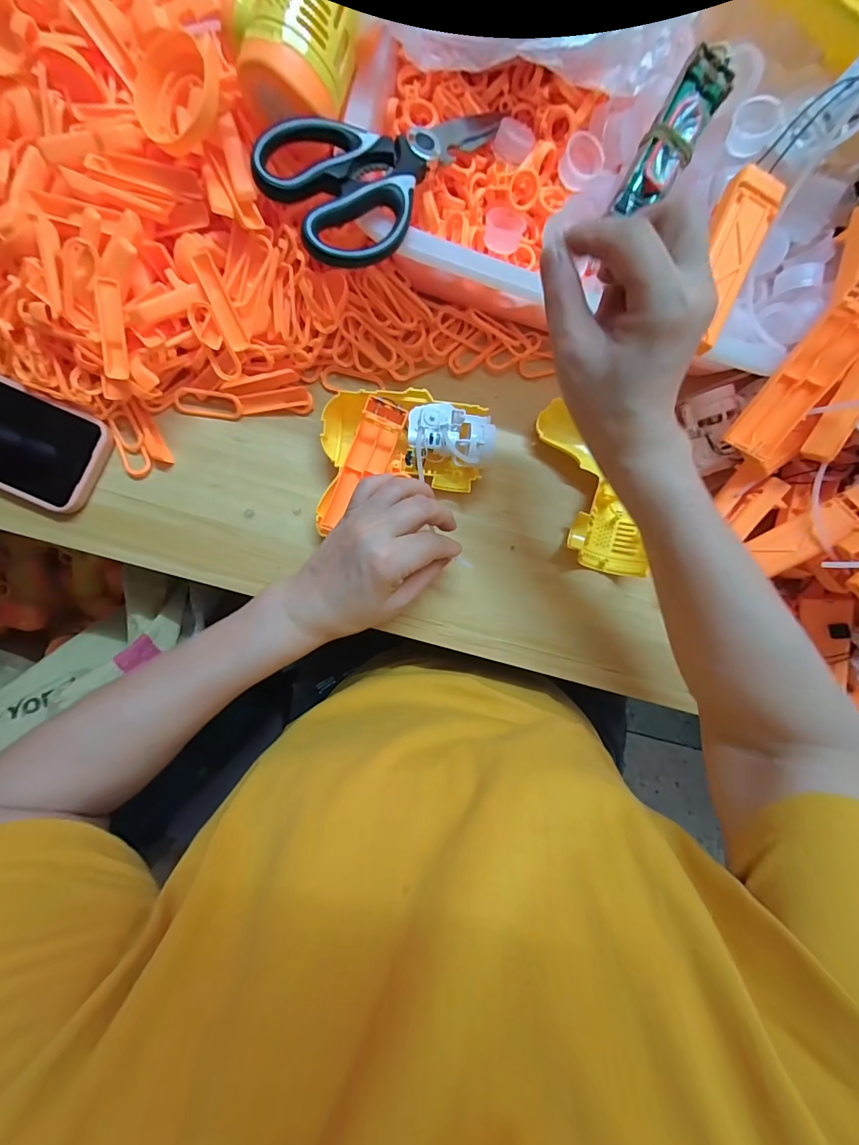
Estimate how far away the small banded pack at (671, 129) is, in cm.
26.8
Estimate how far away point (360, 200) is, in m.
0.252
